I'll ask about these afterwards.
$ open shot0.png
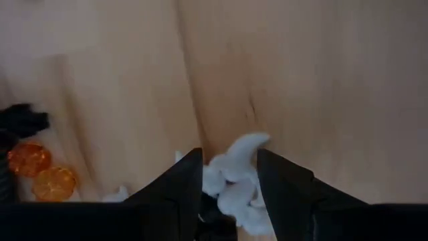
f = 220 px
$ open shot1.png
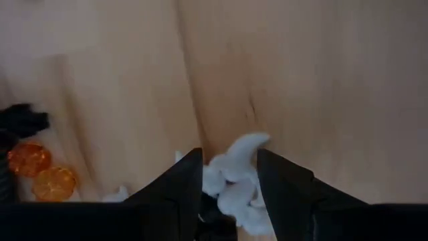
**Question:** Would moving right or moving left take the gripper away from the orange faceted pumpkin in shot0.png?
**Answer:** right

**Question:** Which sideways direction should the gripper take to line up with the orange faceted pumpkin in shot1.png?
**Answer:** left

